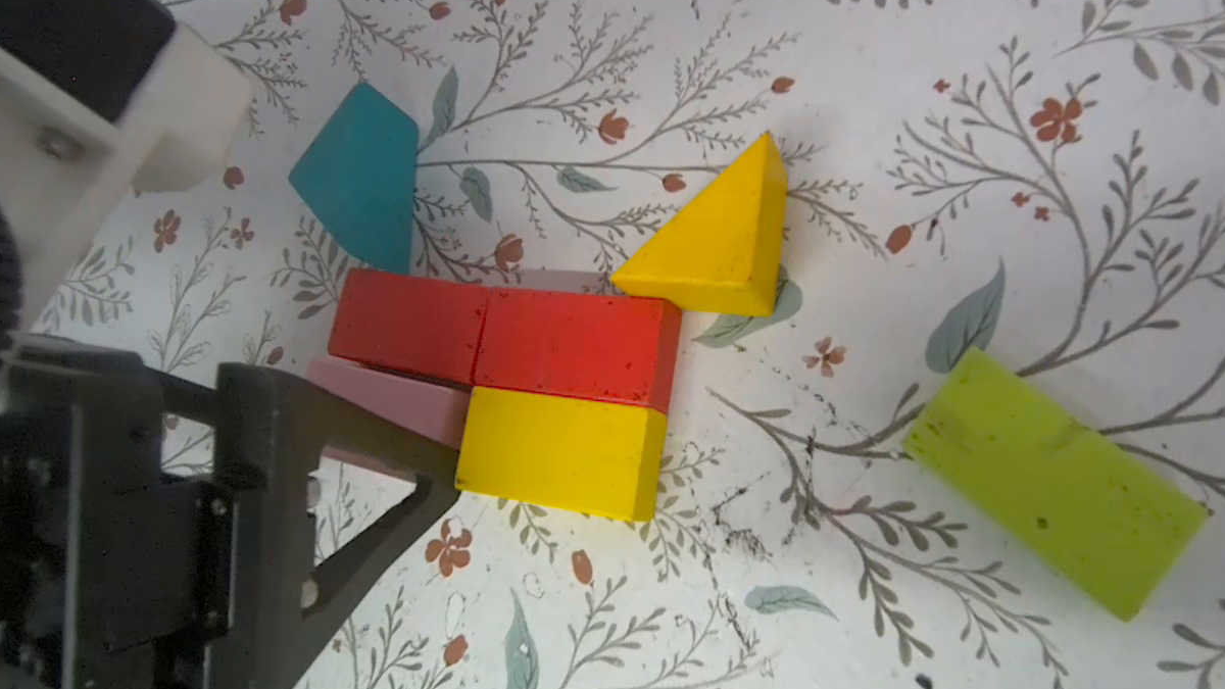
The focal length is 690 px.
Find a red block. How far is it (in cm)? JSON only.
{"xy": [530, 379], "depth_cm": 20.8}
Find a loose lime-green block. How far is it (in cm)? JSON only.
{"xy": [1057, 483], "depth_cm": 15.9}
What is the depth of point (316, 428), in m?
0.152
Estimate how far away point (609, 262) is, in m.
0.224
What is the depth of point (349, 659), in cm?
22.5
